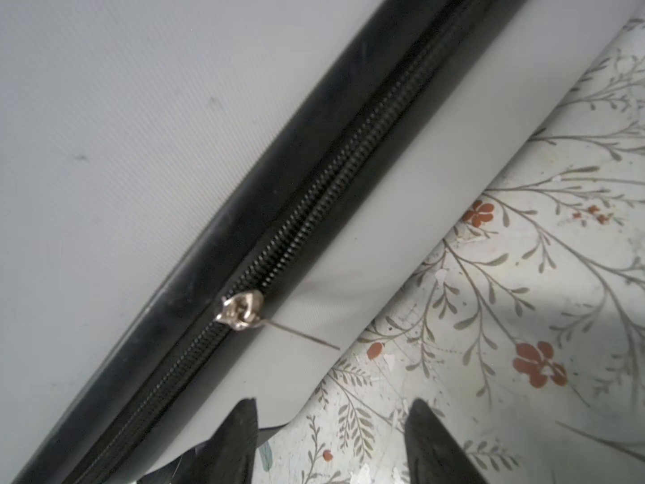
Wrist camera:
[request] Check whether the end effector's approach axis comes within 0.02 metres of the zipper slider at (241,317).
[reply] No.
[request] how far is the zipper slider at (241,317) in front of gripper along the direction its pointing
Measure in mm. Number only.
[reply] 14
